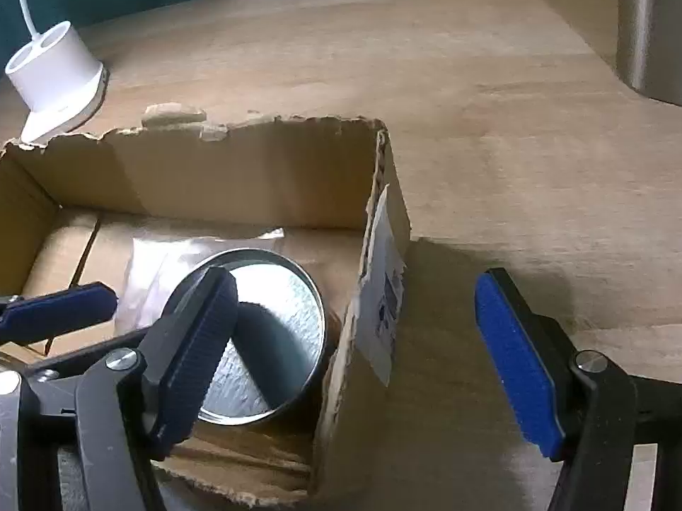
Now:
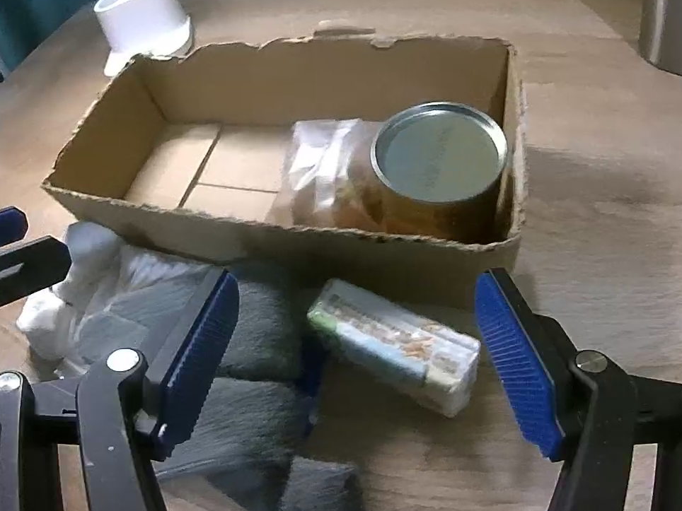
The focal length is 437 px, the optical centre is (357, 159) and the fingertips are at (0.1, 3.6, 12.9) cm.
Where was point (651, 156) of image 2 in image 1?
[627, 245]
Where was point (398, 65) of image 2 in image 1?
[240, 159]
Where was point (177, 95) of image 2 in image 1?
[57, 180]
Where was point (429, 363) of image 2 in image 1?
out of view
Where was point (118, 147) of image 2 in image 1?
[7, 242]
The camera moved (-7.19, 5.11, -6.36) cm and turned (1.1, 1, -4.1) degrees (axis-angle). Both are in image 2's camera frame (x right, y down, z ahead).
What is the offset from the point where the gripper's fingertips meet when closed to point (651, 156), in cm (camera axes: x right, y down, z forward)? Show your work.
Match in image 1: (627, 245)
Lens distortion: too large to triangulate
Depth ≈ 22.6 cm
Right of the camera ≈ 18.2 cm
Down from the camera ≈ -0.2 cm
Offset = (right, down, depth) - fingertips = (18.2, -0.2, 22.6) - (0.1, 3.6, 12.9) = (18.1, -3.8, 9.7) cm
Is that point where the fingertips would close? no
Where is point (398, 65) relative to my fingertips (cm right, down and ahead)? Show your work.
Match in image 1: (240, 159)
Lens distortion: small
With the camera's turn undone = (240, 159) rotated by (-1.1, -1, 4.1) degrees = (232, 159)
Shift in x = 232 - 398 = -166 px
Pixels from centre = 232 - 357 = -125 px
Depth = (focal length · move right - pixels from centre · move ahead) / shift = (437 · (-7.19) - (-125) · (-6.36)) / (-166) = (-3142.03 - 795) / (-166) = -3937.03 / (-166) = 23.7 cm
Right of the camera = (x - centre x) · depth / focal length = (398 - 357) · 23.7 / 437 = 2.2 cm
Down from the camera = (y - centre y) · depth / focal length = (65 - 159) · 23.7 / 437 = -5.1 cm
Offset = (right, down, depth) - fingertips = (2.2, -5.1, 23.7) - (0.1, 3.6, 12.9) = (2.1, -8.7, 10.8) cm
Is that point where the fingertips would close? no
